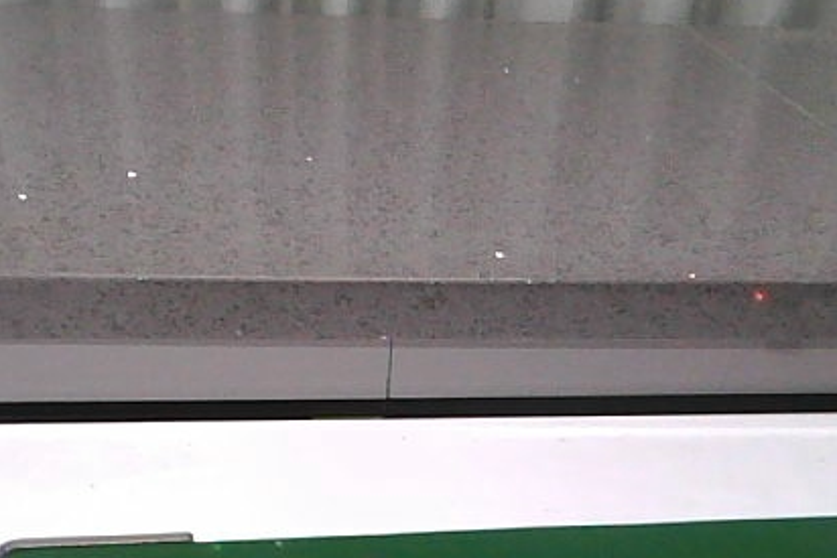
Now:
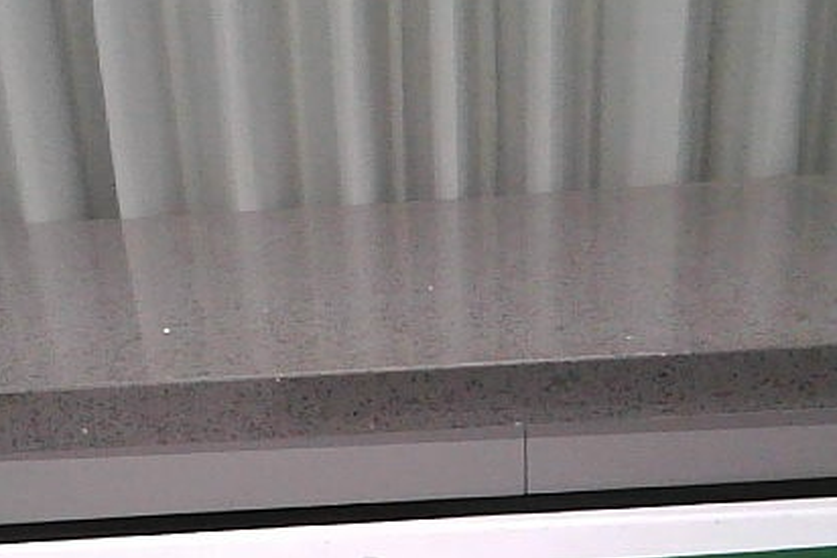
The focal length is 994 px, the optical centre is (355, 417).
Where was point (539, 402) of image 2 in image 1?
[406, 318]
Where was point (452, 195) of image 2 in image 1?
[341, 10]
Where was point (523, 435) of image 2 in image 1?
[389, 345]
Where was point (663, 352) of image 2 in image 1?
[529, 278]
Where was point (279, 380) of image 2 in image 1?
[144, 282]
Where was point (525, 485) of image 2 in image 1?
[387, 390]
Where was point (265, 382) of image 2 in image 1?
[128, 283]
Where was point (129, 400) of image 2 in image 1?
out of view
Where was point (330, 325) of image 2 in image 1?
[200, 206]
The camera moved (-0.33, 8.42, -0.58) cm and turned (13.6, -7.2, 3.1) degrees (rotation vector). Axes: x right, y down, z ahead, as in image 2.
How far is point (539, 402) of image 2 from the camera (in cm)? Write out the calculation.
Same point in image 1: (406, 318)
Lens distortion: small
Without the rotation = (406, 318) rotated by (-13.6, 7.2, -3.1) degrees = (535, 549)
Shift in y = 549 - 402 = 147 px
Pixels from centre = 549 - 417 = 132 px
Depth = (focal length * move down - pixels from centre * move ahead) / shift = (994 * 8.42 - 132 * (-0.58)) / 147 = (8369.48 - (-76.56)) / 147 = 8446.04 / 147 = 57.5 cm
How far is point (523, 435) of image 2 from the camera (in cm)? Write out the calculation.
Same point in image 1: (389, 345)
Lens distortion: small
Without the rotation = (389, 345) rotated by (-13.6, 7.2, -3.1) degrees = (519, 578)
Shift in y = 578 - 435 = 143 px
Pixels from centre = 578 - 417 = 161 px
Depth = (focal length * move down - pixels from centre * move ahead) / shift = (994 * 8.42 - 161 * (-0.58)) / 143 = (8369.48 - (-93.38)) / 143 = 8462.86 / 143 = 59.2 cm
